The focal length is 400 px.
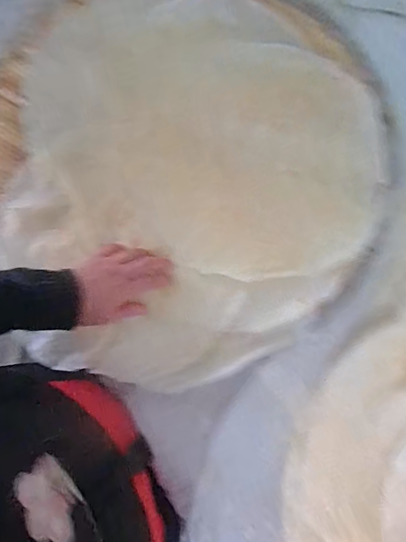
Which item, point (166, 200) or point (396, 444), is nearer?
point (396, 444)

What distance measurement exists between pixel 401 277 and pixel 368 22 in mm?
385

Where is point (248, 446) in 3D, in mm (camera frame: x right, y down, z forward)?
(59, 229, 534)

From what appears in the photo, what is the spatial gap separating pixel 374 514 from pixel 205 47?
666 mm

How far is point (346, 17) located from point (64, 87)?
17.32 inches

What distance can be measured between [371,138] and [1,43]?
0.59 metres

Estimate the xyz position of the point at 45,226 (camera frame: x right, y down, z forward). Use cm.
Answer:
(-22.2, -6.3, 56.9)

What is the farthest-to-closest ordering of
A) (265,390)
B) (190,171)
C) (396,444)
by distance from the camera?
(190,171), (265,390), (396,444)

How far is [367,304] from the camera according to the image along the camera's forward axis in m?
0.55

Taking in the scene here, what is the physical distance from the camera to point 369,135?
1.918 feet

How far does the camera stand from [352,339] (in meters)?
0.53

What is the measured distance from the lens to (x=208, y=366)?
0.52 metres

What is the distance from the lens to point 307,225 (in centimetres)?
55.8

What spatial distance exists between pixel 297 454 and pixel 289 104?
0.48 metres

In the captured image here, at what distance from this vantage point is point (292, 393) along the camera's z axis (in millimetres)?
528

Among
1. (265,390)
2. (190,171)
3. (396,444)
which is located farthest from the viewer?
(190,171)

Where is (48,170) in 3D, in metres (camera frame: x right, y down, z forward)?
(-0.222, -0.145, 0.577)

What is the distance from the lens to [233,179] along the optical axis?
1.923 ft

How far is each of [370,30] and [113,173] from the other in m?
0.44

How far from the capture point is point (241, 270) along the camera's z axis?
0.55 m

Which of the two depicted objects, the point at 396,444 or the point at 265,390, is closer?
the point at 396,444

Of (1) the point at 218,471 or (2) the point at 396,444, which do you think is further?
(1) the point at 218,471

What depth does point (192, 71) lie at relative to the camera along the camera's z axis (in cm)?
60.7
